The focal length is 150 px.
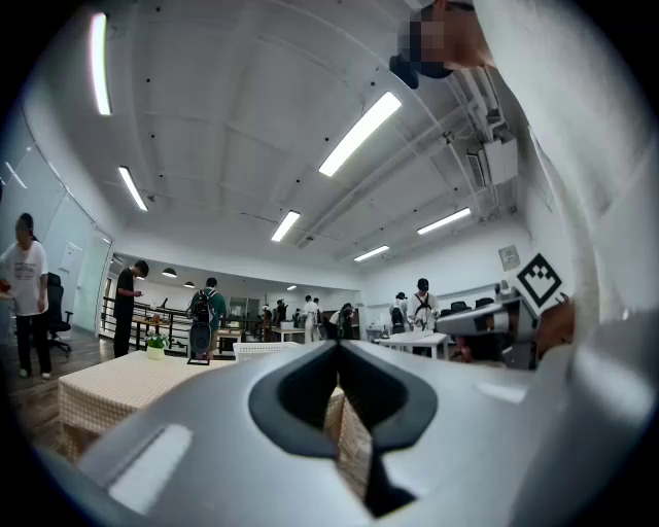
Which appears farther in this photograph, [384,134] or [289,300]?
[289,300]

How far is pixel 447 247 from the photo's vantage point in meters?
3.772

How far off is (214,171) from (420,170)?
3.872 meters

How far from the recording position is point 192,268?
297.4cm

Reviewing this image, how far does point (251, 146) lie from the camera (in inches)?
80.77

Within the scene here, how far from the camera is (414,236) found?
4.226m

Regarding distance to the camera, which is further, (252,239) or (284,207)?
(252,239)

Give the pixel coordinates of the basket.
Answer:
[264, 351]

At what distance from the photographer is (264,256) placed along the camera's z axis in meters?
4.123

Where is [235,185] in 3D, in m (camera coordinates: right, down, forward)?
(-2.032, -1.612, 2.773)

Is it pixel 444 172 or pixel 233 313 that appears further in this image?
pixel 233 313

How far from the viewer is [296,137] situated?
78.02 inches

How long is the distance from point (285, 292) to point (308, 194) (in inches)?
165.28

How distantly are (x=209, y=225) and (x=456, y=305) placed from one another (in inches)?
231.91

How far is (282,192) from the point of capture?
9.947 ft

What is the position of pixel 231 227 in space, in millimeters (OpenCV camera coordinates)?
(-2738, -930, 3752)

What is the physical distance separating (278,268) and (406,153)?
4008mm

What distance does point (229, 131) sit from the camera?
5.607ft
